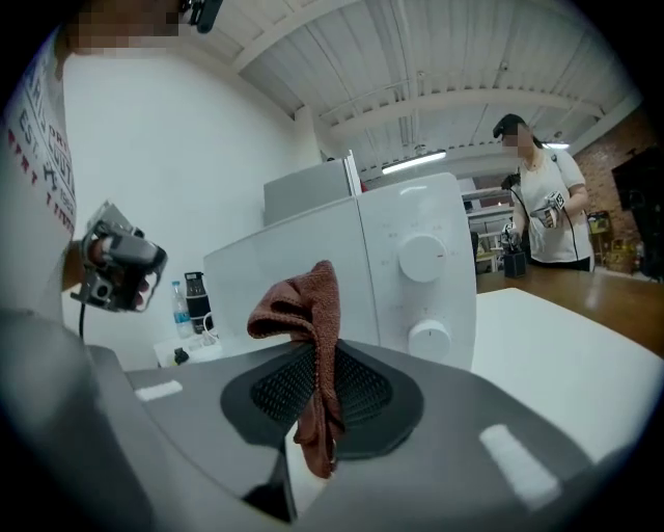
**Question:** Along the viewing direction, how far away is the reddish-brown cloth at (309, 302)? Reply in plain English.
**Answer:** In this image, the depth of the reddish-brown cloth at (309, 302) is roughly 3.9 in.

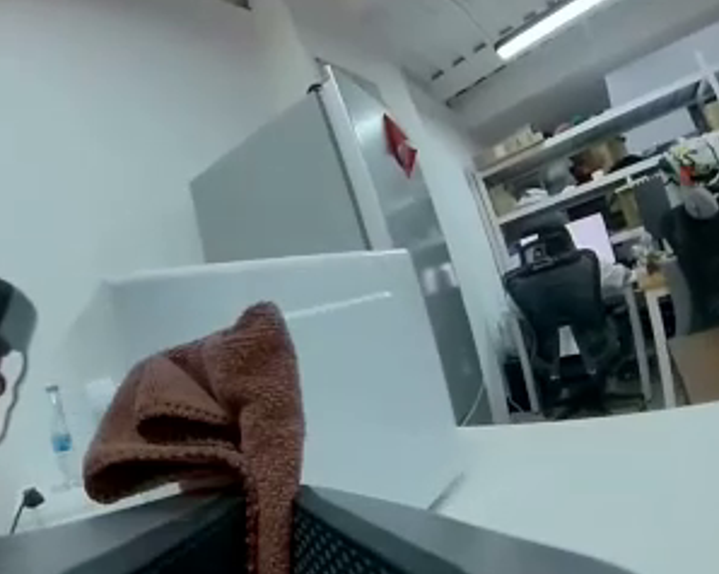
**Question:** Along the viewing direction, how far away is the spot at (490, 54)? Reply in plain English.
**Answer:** In this image, the depth of the spot at (490, 54) is roughly 119.3 in.

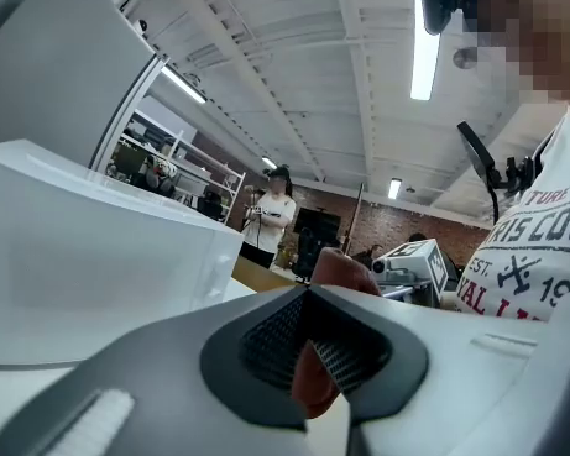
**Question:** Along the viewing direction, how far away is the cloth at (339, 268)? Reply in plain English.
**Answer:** In this image, the depth of the cloth at (339, 268) is roughly 5.6 in.

